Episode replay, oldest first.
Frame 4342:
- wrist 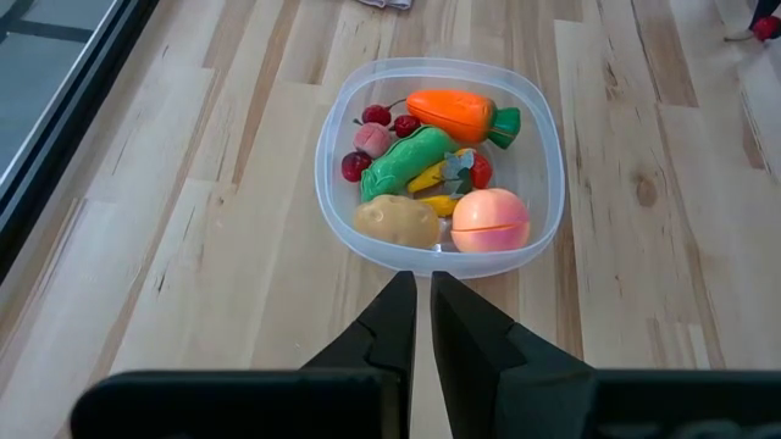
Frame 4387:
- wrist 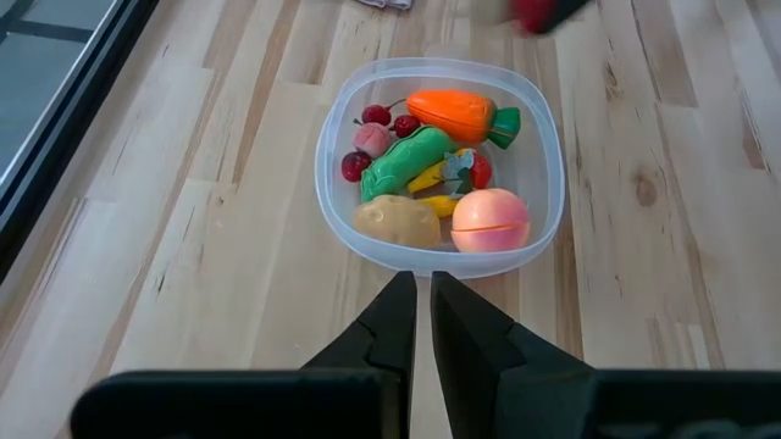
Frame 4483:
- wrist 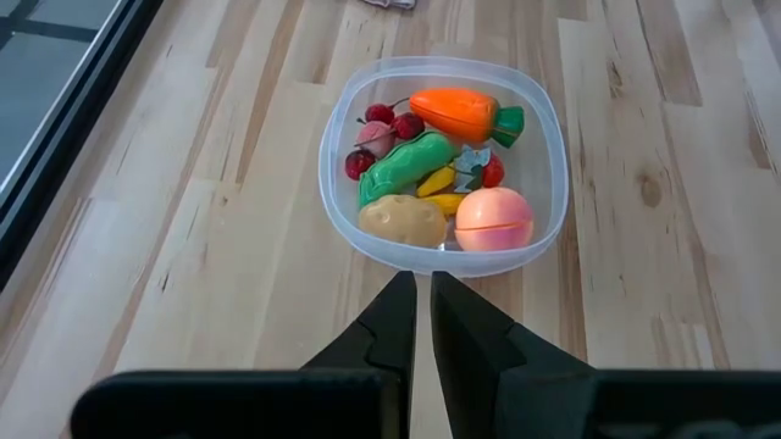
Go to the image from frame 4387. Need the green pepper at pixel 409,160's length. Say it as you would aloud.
eight centimetres
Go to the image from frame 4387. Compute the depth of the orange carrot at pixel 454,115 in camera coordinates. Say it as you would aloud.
thirty-one centimetres
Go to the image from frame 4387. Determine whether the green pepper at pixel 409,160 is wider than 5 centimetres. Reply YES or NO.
NO
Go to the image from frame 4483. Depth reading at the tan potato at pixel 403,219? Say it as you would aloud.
twenty-seven centimetres
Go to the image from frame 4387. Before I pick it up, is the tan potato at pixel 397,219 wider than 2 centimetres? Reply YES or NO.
YES
